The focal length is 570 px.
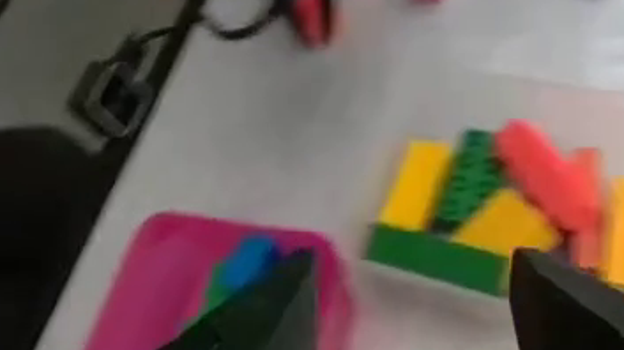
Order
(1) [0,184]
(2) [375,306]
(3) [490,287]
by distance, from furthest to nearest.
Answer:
1. (1) [0,184]
2. (2) [375,306]
3. (3) [490,287]

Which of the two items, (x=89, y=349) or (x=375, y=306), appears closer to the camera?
(x=89, y=349)

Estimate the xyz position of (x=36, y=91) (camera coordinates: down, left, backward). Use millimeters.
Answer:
(-228, 749, -1638)

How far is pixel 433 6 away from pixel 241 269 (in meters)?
0.27

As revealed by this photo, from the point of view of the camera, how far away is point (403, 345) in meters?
0.32

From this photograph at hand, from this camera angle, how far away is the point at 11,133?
87.3cm

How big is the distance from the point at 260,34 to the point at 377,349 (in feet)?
0.92

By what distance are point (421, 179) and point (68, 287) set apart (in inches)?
10.17

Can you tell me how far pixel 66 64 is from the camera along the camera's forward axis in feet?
5.43

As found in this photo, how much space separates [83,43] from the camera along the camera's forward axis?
5.518 feet

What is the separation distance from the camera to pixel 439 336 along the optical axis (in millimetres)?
319

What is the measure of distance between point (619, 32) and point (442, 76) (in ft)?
0.40

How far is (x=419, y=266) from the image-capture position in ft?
0.94

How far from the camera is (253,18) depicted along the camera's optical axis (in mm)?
502

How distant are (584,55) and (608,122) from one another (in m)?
0.06

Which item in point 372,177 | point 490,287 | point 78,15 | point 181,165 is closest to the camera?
point 490,287

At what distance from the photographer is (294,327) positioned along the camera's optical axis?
0.08 metres

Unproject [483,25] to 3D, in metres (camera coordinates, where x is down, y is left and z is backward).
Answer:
(-0.110, -0.127, -0.422)

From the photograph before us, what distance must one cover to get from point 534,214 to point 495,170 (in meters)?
0.05

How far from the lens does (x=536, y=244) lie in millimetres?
289

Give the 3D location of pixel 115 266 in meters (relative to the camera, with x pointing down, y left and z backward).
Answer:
(0.063, 0.135, -0.412)

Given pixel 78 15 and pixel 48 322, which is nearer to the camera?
pixel 48 322
